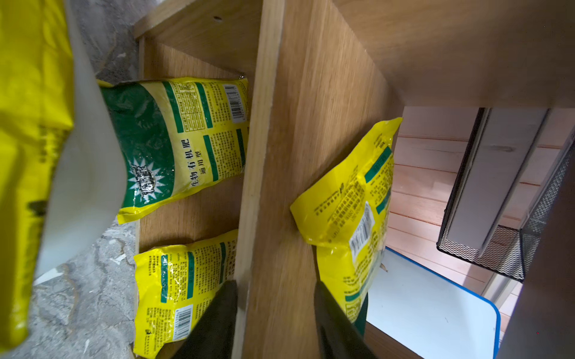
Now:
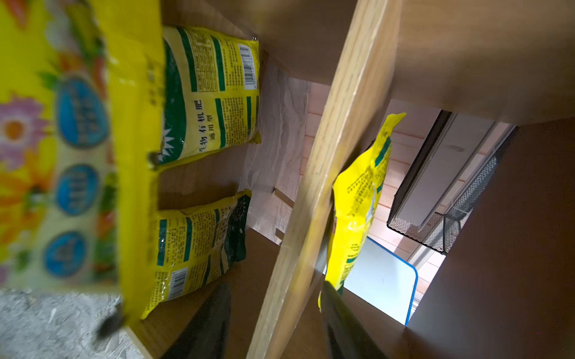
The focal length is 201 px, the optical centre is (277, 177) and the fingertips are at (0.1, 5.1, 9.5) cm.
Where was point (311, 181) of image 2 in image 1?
[249, 204]
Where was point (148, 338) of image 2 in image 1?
out of view
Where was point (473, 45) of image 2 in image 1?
[441, 27]
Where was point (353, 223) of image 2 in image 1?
[334, 250]
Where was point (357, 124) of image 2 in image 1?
[315, 136]
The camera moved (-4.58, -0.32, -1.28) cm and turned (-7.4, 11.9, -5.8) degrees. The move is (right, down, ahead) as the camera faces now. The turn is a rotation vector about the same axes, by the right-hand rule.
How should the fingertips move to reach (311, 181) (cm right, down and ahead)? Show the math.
In image 1: (249, 204)
Lens distortion: small
Corrected for the turn = (249, 204) rotated by (7.4, -11.9, 5.8) degrees = (204, 173)
Disparity in x = 204 - 311 = -107 px
Pixels from centre = 204 - 277 = -73 px
Depth = (focal length * move right - pixels from centre * move ahead) / disparity = (201 * (-4.58) - (-73) * (-1.28)) / (-107) = (-920.58 - 93.44) / (-107) = -1014.02 / (-107) = 9.5 cm
Right of the camera = (x - centre x) * depth / focal length = (311 - 277) * 9.5 / 201 = 1.6 cm
Down from the camera = (y - centre y) * depth / focal length = (181 - 177) * 9.5 / 201 = 0.2 cm
Offset = (right, down, depth) - fingertips = (1.6, 0.2, 9.5) - (0.1, 5.1, 9.5) = (1.5, -4.9, 0.0) cm
Between the fingers? no
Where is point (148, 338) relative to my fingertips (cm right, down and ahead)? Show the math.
In image 1: out of view, so can't triangulate
Estimated depth: about 19.9 cm
Right of the camera: about -12.7 cm
Down from the camera: about 14.9 cm
Offset = (right, down, depth) - fingertips = (-12.7, 14.9, 19.9) - (0.1, 5.1, 9.5) = (-12.8, 9.8, 10.4) cm
Between the fingers? no
